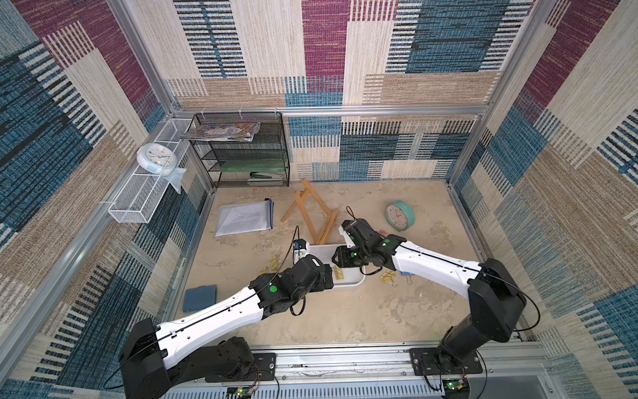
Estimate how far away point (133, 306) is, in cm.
75.7
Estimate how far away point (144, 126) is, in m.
0.814
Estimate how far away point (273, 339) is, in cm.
79.9
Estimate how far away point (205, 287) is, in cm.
90.8
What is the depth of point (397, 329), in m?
0.821
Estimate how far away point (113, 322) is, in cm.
68.5
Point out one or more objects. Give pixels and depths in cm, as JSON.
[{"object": "black stapler on shelf", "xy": [255, 176], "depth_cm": 113.1}, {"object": "white wire mesh basket", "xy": [160, 159], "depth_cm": 76.8}, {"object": "magazine on shelf top", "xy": [241, 131], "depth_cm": 88.5}, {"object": "black mesh shelf rack", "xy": [229, 163], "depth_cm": 111.6}, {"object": "wooden easel stand", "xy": [299, 196], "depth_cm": 87.4}]
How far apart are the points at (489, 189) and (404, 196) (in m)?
0.335
